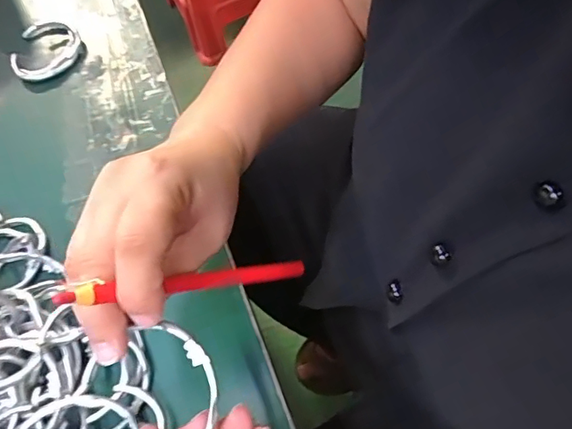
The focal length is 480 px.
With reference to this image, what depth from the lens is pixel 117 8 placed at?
46.9 centimetres

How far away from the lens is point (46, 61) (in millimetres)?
441

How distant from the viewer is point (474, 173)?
192 mm

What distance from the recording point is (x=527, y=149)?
0.178 metres

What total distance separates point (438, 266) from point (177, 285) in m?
0.123

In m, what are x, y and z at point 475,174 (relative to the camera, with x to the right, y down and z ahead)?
(0.076, -0.016, 0.191)

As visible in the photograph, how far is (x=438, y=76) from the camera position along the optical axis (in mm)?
215

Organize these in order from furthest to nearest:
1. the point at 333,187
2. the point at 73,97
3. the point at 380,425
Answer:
the point at 333,187 > the point at 73,97 > the point at 380,425

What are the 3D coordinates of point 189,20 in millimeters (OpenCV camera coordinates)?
(-272, -550, 1369)

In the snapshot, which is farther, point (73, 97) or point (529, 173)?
point (73, 97)

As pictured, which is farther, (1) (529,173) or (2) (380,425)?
(2) (380,425)

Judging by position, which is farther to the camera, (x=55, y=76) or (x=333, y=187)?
(x=333, y=187)

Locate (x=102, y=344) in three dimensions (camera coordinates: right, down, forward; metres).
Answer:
(-0.081, 0.057, 0.214)

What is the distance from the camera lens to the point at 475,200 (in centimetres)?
19.1

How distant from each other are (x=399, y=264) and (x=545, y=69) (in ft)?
0.349

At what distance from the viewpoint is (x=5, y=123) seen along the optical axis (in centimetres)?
42.4

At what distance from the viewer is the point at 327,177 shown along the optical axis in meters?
0.495

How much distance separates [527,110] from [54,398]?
27.8 centimetres

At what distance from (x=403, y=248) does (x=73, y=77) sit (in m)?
0.347

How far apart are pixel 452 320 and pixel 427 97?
4.01 inches

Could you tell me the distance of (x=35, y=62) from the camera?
0.447 m

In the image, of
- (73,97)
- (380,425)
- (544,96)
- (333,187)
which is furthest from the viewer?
(333,187)

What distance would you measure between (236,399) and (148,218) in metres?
0.224
